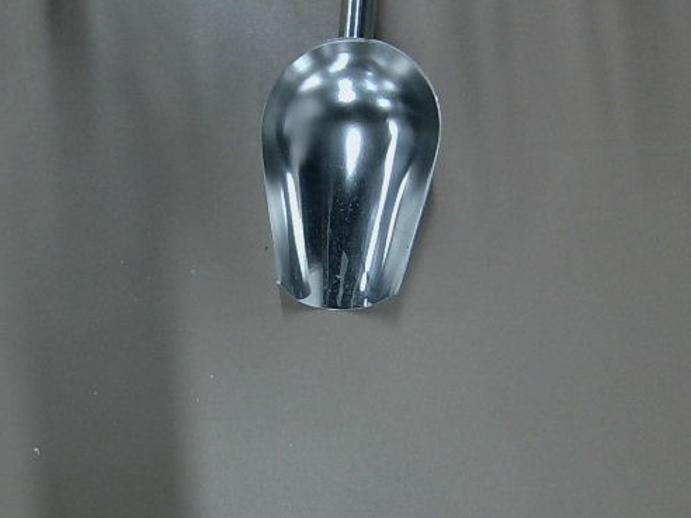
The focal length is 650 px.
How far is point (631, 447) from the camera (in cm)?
37.6
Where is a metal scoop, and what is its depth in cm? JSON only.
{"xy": [349, 135], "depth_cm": 34.9}
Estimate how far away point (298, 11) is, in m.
0.386
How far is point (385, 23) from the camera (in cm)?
38.3
